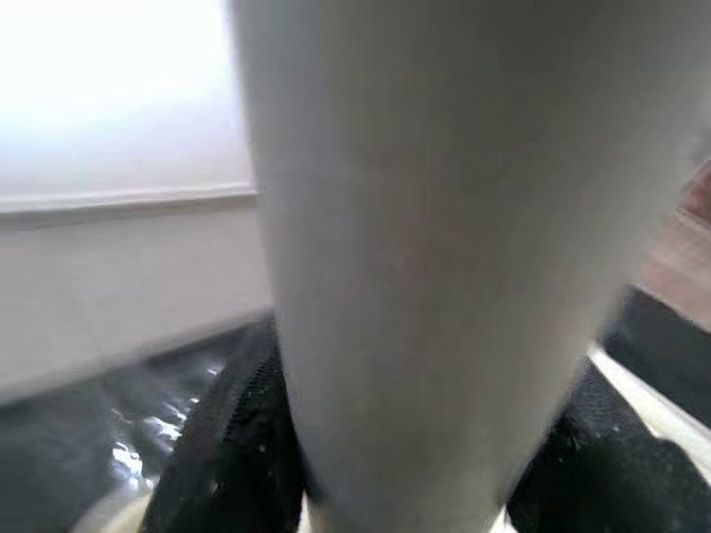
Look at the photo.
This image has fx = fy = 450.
[request] Estimate the camera's range to the surface at (604, 127). In centimeters, please.
[reply] About 4.1 cm
[request] How much distance lies between the surface at (108, 408) and the surface at (283, 398), point to point? In centimeters, please.
[reply] About 18.4 cm
[request] How distant is the surface at (259, 358) from the surface at (530, 489)? In centimeters, please.
[reply] About 4.3 cm
[request] the depth at the surface at (299, 515)? In centimeters, please.
[reply] About 6.9 cm
[request] How far off is the surface at (518, 483) from whoever took this picture? In centimeters, please.
[reply] About 6.6 cm
[request] Where along the depth axis is the surface at (283, 398), counting from the camera? In centimeters, please.
[reply] About 6.4 cm
[request] camera distance: the surface at (259, 358) less than the surface at (108, 408)? Write 1 for yes and 0 for no.
[reply] 1
